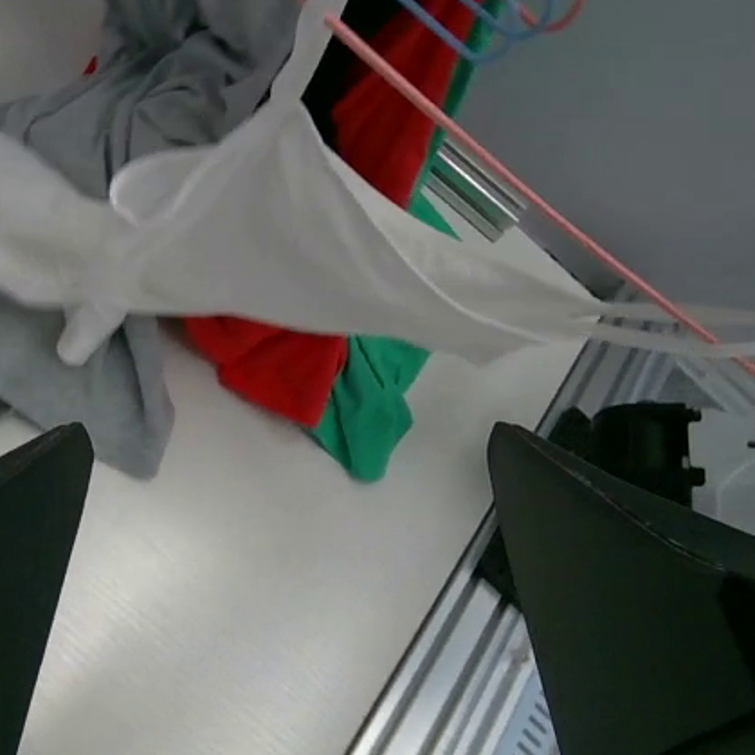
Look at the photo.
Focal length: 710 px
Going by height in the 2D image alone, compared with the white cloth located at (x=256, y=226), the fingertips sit lower.
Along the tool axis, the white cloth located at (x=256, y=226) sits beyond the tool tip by 6.9 in.
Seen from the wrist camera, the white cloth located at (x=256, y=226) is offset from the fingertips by 0.6 in left.
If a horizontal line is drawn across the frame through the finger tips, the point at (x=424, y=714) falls below it.
